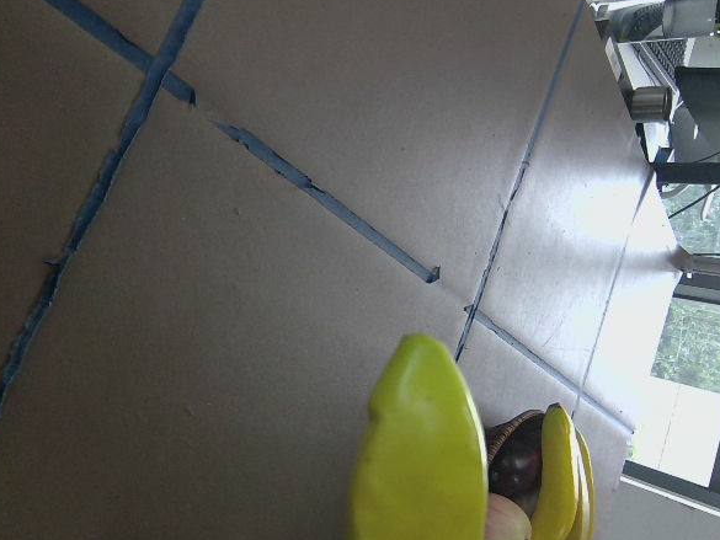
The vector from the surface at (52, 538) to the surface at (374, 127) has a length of 13.0 inches.
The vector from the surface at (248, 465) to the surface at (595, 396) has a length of 28.9 inches.
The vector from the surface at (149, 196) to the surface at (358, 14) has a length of 7.9 inches.
